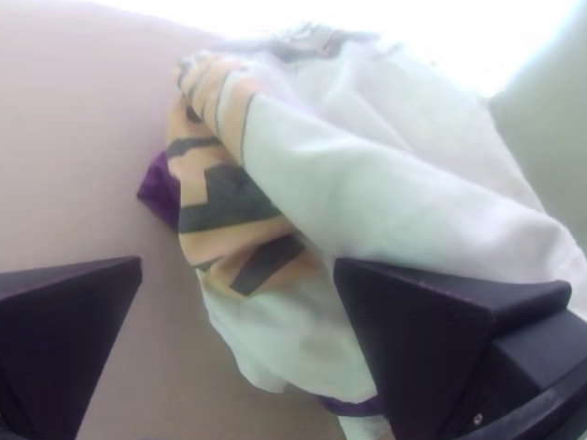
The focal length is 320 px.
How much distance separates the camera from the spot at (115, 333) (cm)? 8.3 cm
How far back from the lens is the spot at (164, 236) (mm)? 200 mm
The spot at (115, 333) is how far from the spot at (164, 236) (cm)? 12.3 cm
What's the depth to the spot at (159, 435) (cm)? 14.3 cm
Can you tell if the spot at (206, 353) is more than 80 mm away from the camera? yes
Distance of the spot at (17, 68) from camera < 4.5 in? no
